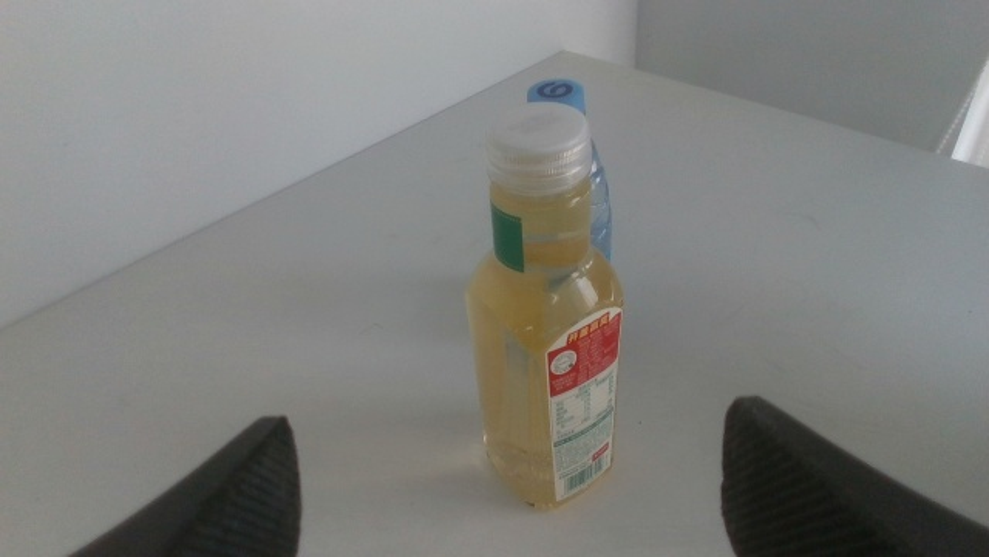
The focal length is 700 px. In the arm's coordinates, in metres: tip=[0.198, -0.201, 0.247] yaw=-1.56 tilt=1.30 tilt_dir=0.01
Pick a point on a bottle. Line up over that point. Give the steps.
Bottle: pixel (544, 291)
Going straight down, the gripper lands: below the image
Error right in the image ≈ 0.015 m
Error up in the image ≈ 0.141 m
Image right, in the arm's axes = (cos(yaw), sin(yaw)) = (cos(-1.56), sin(-1.56)) = (0.011, -1.000)
Image up, in the arm's axes = (-sin(yaw), cos(yaw)) = (1.000, 0.011)
Move = error right × image right + error up × image up = 0.015 × (0.011, -1.000) + 0.141 × (1.000, 0.011) = (0.141, -0.013) m
New position = tip + move = (0.198, -0.201) + (0.141, -0.013) = (0.339, -0.214) m
Distance to move = √(0.141² + (-0.013)²) = 0.142 m
Already lined up (within 0.02 m)? 0.142 ≥ 0.02, so no
